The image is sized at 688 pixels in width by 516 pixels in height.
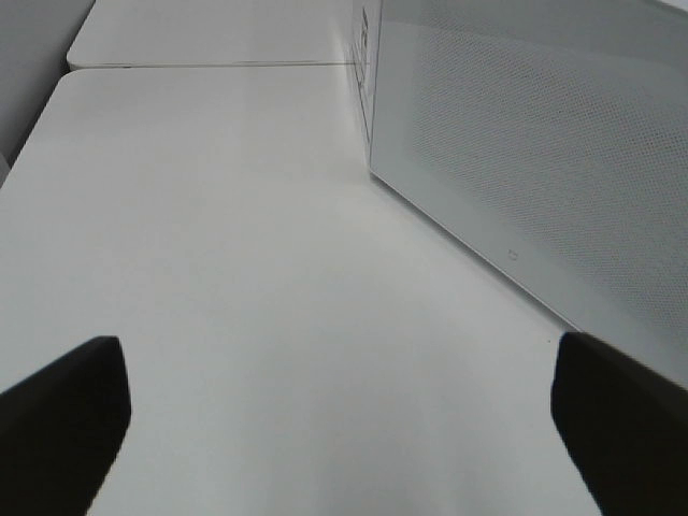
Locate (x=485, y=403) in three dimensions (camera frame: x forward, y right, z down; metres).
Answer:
(0.375, 0.101, 0.119)

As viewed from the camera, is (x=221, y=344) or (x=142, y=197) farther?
(x=142, y=197)

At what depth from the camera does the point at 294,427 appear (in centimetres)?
36.1

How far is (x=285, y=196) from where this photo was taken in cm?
52.4

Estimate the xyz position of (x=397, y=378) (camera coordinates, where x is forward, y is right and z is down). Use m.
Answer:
(0.387, 0.040, 0.105)

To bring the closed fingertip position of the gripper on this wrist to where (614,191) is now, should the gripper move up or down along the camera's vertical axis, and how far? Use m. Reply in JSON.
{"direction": "up", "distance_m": 0.058}

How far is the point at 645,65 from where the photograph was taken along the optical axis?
282 mm

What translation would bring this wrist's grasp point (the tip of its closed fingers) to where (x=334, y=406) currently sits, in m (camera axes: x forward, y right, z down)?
(0.251, -0.005, 0.089)

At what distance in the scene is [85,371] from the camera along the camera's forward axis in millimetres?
101

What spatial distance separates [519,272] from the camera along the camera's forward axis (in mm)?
431

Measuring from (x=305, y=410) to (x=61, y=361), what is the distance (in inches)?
11.29

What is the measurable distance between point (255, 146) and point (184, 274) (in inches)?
7.21

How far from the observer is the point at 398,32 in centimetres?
41.7

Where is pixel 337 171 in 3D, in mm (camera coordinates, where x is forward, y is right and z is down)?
(549, -5, -66)

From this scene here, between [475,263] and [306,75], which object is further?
[306,75]

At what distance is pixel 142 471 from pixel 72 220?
26.1cm

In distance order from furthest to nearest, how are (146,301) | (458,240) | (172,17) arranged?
(172,17) → (458,240) → (146,301)

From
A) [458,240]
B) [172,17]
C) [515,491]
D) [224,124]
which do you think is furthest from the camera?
[172,17]

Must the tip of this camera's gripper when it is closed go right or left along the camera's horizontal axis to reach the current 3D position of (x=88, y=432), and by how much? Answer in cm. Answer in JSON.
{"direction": "left", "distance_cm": 4.9}

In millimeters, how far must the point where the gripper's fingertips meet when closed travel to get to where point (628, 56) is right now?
259

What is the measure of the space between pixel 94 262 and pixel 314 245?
192 mm

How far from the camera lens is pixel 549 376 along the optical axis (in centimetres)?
39.0

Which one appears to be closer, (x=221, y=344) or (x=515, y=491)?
(x=515, y=491)

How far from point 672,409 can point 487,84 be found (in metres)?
0.317

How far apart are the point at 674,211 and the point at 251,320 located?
0.978 ft

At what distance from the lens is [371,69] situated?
489mm

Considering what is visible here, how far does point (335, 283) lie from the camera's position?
449 mm
